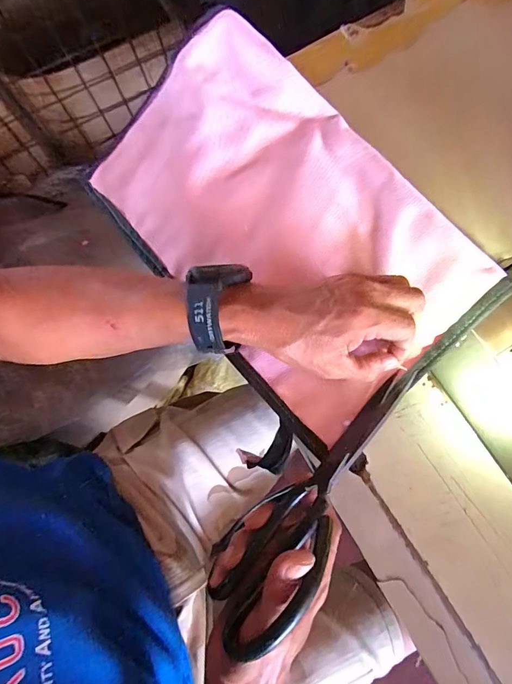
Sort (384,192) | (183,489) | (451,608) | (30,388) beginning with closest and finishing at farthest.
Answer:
(451,608)
(384,192)
(183,489)
(30,388)

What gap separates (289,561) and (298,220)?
0.266 m

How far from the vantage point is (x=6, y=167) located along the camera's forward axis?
35.89 inches

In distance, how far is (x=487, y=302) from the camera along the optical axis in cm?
29.5

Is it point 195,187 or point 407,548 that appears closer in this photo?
point 407,548

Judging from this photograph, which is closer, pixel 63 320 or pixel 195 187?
pixel 63 320

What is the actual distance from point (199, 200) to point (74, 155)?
706 mm

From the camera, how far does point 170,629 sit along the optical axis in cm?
35.3

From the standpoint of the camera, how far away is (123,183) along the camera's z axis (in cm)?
41.7

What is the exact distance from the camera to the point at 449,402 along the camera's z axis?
304 mm

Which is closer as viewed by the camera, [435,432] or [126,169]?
[435,432]

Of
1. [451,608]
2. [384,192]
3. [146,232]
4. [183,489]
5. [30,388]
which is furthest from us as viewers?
[30,388]

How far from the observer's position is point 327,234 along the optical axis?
0.347 m

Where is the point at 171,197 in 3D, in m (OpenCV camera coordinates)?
(-0.071, -0.127, 0.381)

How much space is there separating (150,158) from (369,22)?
0.938ft

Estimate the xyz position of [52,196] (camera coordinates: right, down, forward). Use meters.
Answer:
(-0.430, -0.309, 0.953)

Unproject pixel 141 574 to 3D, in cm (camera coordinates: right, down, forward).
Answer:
(-10.2, 21.8, 36.6)

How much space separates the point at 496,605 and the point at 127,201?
1.517 feet

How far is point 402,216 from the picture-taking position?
0.335m

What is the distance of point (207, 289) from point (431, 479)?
0.222m

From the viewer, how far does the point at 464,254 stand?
0.315 m

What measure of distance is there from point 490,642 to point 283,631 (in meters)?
0.168

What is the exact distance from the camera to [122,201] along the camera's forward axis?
0.410 metres
